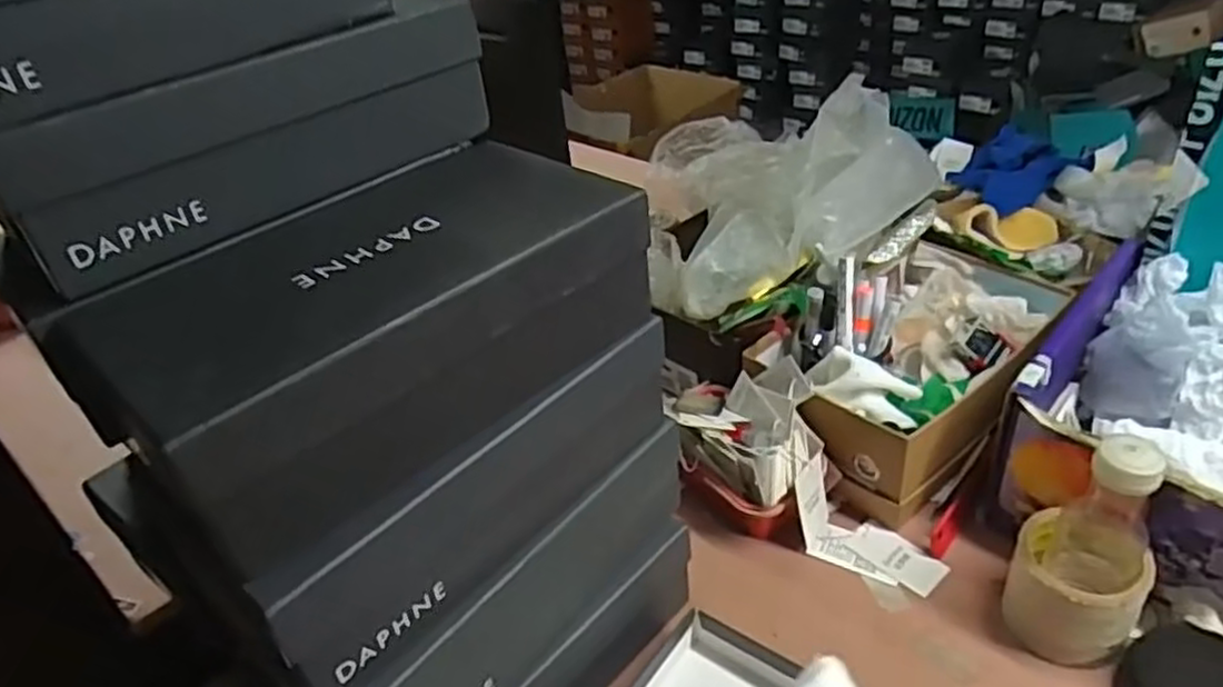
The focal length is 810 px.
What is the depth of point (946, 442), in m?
0.748
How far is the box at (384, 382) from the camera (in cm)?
49.3
